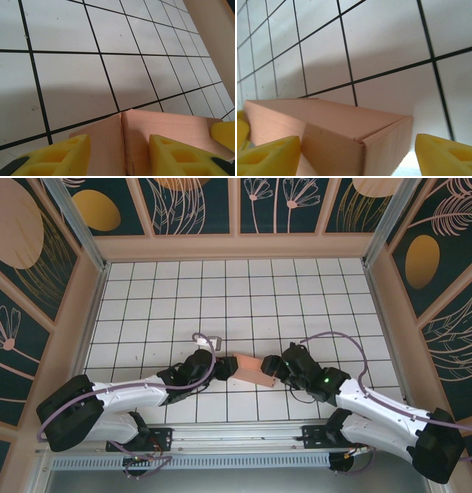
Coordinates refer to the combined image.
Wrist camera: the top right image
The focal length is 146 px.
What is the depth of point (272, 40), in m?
0.320
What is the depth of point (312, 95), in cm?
24.4
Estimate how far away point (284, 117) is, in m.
0.107
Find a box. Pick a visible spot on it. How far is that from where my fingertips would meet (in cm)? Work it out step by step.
Where the fingertips would meet: at (357, 142), depth ≈ 9.3 cm
Box: at (336, 117), depth ≈ 11.8 cm
Forward = object depth − fingertip depth = 11.8 − 9.3 = 2.5 cm
Right of the fingertips ≈ -1.7 cm
Down from the fingertips ≈ -1.2 cm
Total distance = √(forward² + right² + down²) = √(2.5² + (-1.7)² + (-1.2)²) = 3.3 cm
